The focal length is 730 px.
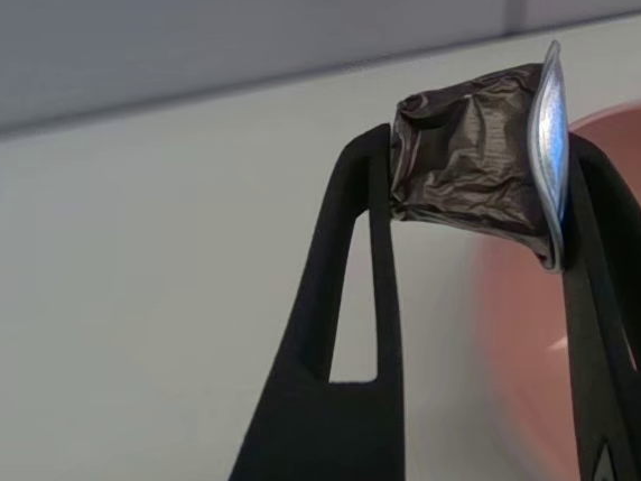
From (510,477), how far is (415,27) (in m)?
0.21

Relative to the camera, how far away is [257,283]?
332 mm

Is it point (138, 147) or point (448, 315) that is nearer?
point (448, 315)

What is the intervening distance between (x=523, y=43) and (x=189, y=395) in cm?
23.3

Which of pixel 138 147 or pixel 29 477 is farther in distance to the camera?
pixel 138 147

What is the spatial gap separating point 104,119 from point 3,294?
0.10 m

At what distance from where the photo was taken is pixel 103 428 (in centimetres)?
31.9

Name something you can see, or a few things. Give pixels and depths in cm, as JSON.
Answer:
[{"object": "coffee capsule", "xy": [480, 158], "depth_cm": 10.3}]

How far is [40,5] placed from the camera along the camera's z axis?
12.16 inches

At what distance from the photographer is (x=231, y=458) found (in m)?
0.30

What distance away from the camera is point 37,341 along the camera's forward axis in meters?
0.34

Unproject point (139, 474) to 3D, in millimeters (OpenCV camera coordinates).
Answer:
(-70, 93, 308)

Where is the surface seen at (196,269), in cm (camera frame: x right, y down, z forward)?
(-5.4, 1.3, 34.1)

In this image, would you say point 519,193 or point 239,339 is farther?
point 239,339

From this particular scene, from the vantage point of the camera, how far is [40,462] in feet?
1.05

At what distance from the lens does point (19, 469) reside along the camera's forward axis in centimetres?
31.9

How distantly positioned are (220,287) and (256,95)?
10.3cm

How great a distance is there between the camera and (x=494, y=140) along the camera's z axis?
0.10m
